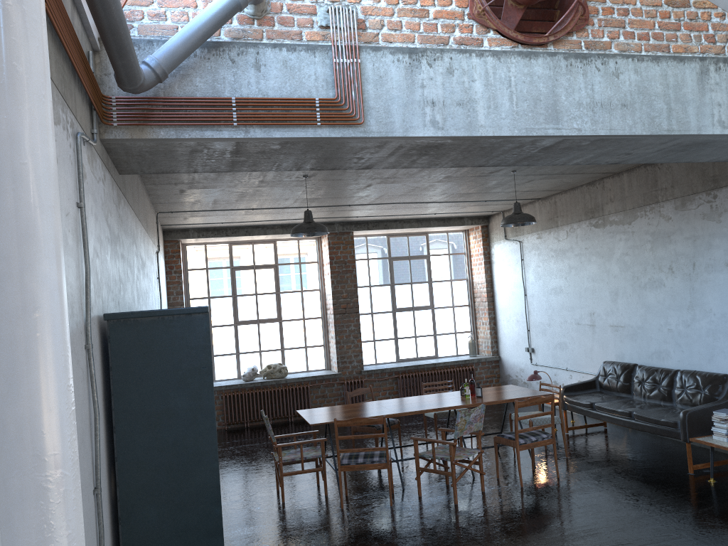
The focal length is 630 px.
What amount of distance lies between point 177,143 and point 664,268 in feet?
23.2

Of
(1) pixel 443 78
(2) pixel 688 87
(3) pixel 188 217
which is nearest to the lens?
(1) pixel 443 78

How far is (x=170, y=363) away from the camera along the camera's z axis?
11.7ft

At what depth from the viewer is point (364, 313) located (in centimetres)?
1383

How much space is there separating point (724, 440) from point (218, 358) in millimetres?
9274

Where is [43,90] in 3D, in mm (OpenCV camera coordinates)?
(-648, -369, 1275)

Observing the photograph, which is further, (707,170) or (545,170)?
(545,170)

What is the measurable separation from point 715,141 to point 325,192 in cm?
525

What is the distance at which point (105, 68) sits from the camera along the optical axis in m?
4.09

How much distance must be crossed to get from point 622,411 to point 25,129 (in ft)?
27.3

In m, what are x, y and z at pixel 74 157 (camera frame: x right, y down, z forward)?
(-1.43, -0.57, 3.11)

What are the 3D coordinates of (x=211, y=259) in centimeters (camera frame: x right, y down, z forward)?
(-317, -29, 1310)

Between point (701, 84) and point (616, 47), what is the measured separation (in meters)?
0.80

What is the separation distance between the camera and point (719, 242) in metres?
7.80

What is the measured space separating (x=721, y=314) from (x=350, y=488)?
16.6 ft

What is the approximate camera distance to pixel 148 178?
24.5 ft

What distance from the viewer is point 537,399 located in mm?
7331

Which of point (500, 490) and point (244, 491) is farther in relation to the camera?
point (244, 491)

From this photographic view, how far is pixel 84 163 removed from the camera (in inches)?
135

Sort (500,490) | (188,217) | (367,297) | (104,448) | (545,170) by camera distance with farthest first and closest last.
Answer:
(367,297) > (188,217) > (545,170) > (500,490) > (104,448)

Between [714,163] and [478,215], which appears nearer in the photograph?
[714,163]

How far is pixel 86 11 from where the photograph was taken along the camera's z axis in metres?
3.59

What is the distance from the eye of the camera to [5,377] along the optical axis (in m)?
1.19
